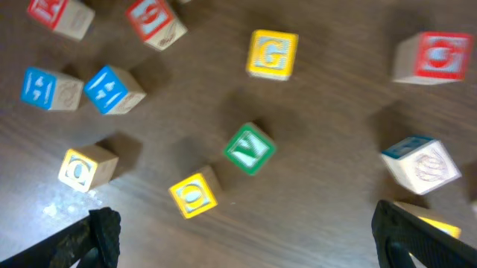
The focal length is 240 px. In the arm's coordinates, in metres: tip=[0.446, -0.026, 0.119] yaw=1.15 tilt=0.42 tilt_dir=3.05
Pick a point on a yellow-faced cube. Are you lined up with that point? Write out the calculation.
Yellow-faced cube: pixel (272, 51)
Where the gripper would land: (254, 170)
Error right in the picture ≈ 0.012 m
Error up in the picture ≈ 0.092 m
Picture right, in the arm's axes = (cos(yaw), sin(yaw)) = (cos(1.15), sin(1.15)) = (0.408, 0.913)
Picture up, in the arm's axes = (-sin(yaw), cos(yaw)) = (-0.913, 0.408)
Move = error right · picture right + error up · picture up = 0.012 · (0.408, 0.913) + 0.092 · (-0.913, 0.408) = (-0.079, 0.048) m
Target = tip + move = (0.446, -0.026) + (-0.079, 0.048) = (0.367, 0.022) m
Distance to move = √((-0.079)² + 0.048²) = 0.092 m
Lined up (within 0.02 m)? 0.092 ≥ 0.02, so no
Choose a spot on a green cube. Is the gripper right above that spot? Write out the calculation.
Green cube: pixel (250, 149)
Where the gripper would land: (254, 170)
Error right in the picture ≈ -0.003 m
Error up in the picture ≈ 0.017 m
Picture right, in the arm's axes = (cos(yaw), sin(yaw)) = (cos(1.15), sin(1.15)) = (0.408, 0.913)
Picture up, in the arm's axes = (-sin(yaw), cos(yaw)) = (-0.913, 0.408)
Move = error right · picture right + error up · picture up = -0.003 · (0.408, 0.913) + 0.017 · (-0.913, 0.408) = (-0.017, 0.004) m
Target = tip + move = (0.446, -0.026) + (-0.017, 0.004) = (0.429, -0.022) m
Distance to move = √((-0.017)² + 0.004²) = 0.017 m
Lined up (within 0.02 m)? 0.017 < 0.02, so yes
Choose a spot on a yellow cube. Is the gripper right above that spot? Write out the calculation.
Yellow cube: pixel (191, 193)
Where the gripper would land: (254, 170)
Error right in the picture ≈ -0.052 m
Error up in the picture ≈ -0.021 m
Picture right, in the arm's axes = (cos(yaw), sin(yaw)) = (cos(1.15), sin(1.15)) = (0.408, 0.913)
Picture up, in the arm's axes = (-sin(yaw), cos(yaw)) = (-0.913, 0.408)
Move = error right · picture right + error up · picture up = -0.052 · (0.408, 0.913) + (-0.021) · (-0.913, 0.408) = (-0.002, -0.056) m
Target = tip + move = (0.446, -0.026) + (-0.002, -0.056) = (0.444, -0.082) m
Distance to move = √((-0.002)² + (-0.056)²) = 0.056 m
Lined up (within 0.02 m)? 0.056 ≥ 0.02, so no
